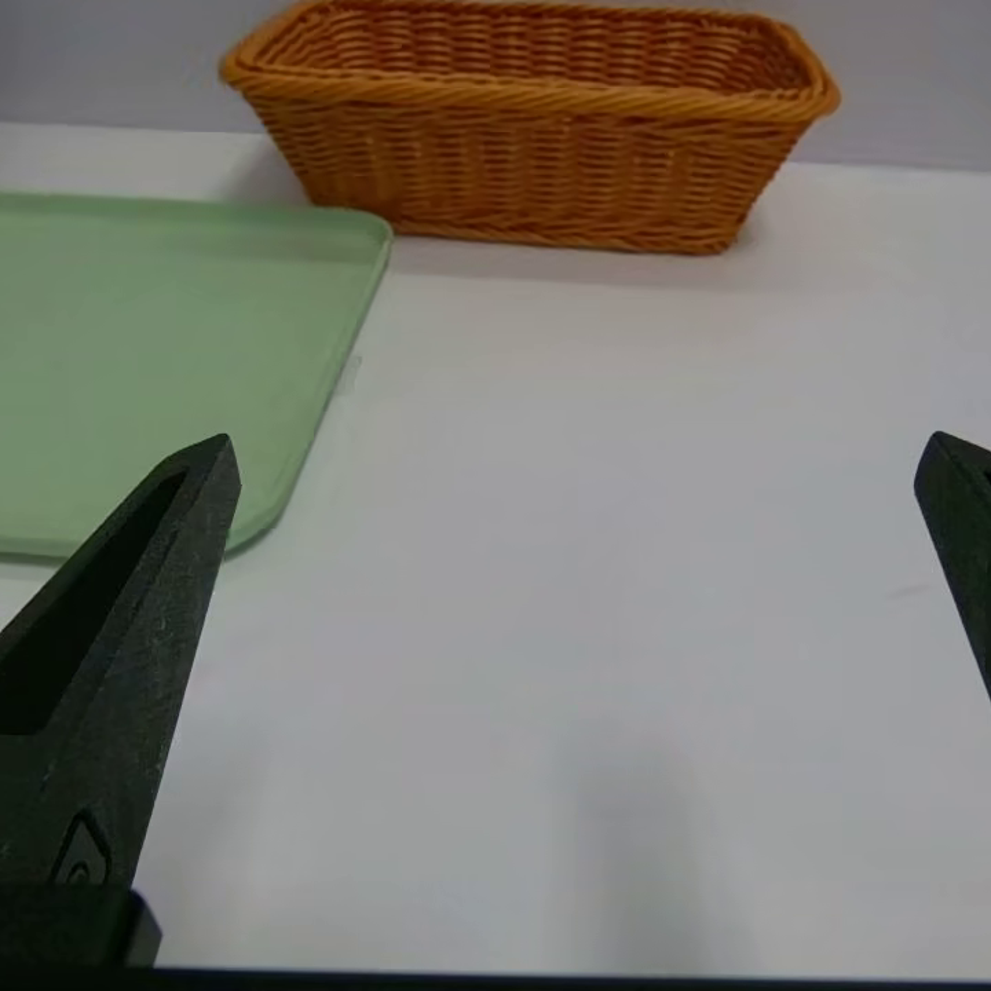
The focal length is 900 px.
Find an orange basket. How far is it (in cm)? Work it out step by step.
Location: (530, 123)
Opposite edges: (253, 107), (800, 138)
Size in the image = √((800 − 253)² + (138 − 107)²) = 548 px
True size ≈ 25.3 cm
Distance = focal length × true size ÷ size in the image = 900 × 25.3 ÷ 548 = 41.6 cm
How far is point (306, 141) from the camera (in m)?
0.435
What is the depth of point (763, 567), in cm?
28.2
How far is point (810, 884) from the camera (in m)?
0.201
